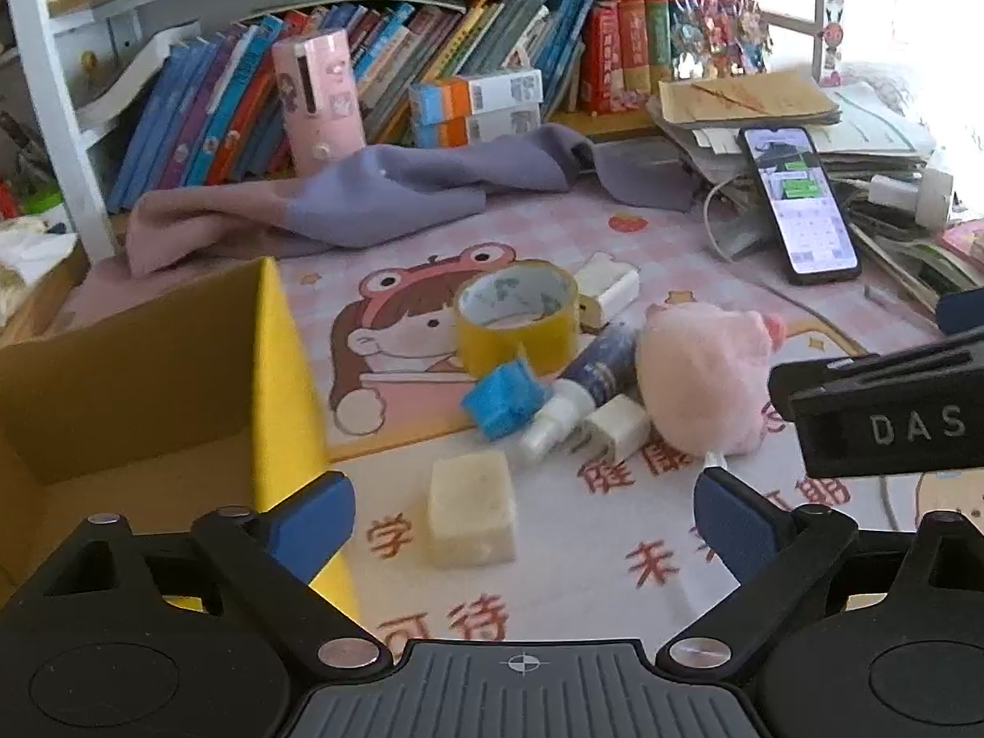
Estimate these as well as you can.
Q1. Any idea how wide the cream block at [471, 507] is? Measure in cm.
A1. 4.3 cm

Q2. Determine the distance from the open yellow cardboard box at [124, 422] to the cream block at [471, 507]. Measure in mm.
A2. 237 mm

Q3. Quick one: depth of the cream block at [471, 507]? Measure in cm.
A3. 27.8 cm

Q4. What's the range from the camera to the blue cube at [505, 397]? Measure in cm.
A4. 34.9 cm

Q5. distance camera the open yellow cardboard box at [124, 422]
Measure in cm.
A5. 31.9 cm

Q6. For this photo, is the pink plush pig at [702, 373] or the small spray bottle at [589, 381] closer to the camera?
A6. The pink plush pig

